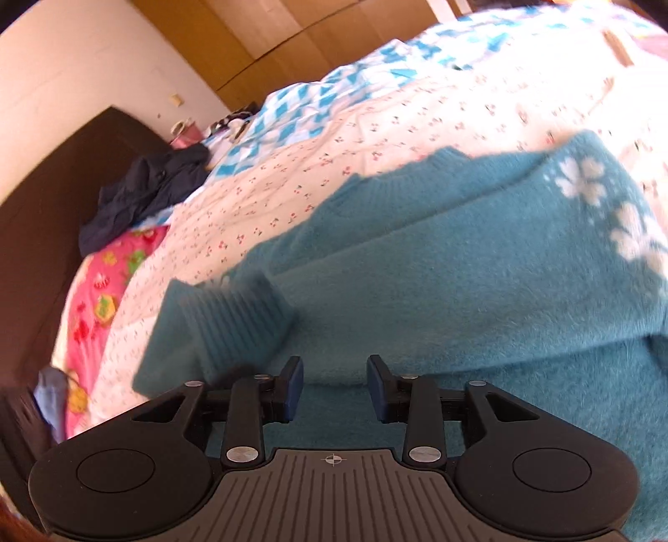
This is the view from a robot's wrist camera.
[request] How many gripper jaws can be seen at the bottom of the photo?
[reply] Two
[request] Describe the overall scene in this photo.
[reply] A black two-jawed gripper is in the foreground, facing a bed with clothes and patterned fabrics on it. A piece of knitwear is laid out in front of the gripper, with dark clothing and a dark headboard off to the left. Wooden panels and a pale wall are in the background.
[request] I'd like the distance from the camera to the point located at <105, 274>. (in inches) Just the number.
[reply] 24.0
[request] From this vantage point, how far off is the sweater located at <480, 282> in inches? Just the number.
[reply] 7.6
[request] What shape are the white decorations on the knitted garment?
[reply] They are shaped like flowers with rounded petals.
